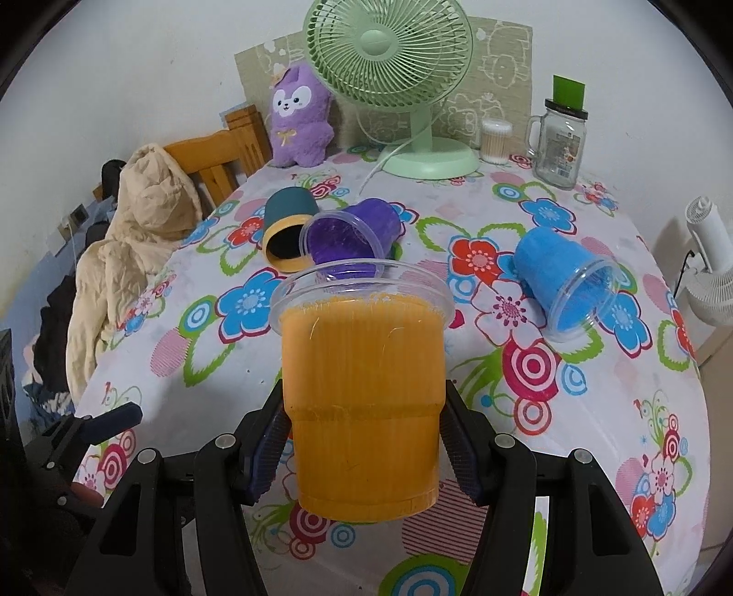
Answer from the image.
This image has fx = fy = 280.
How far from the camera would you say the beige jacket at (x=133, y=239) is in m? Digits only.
0.534
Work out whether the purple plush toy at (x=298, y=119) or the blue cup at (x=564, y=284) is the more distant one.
purple plush toy
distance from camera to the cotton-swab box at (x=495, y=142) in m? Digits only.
0.379
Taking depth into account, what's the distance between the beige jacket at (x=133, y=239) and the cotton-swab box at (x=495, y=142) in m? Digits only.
0.844
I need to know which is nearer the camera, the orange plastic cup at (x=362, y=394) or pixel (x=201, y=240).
orange plastic cup at (x=362, y=394)
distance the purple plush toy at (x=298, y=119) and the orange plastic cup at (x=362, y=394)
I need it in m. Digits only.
0.516
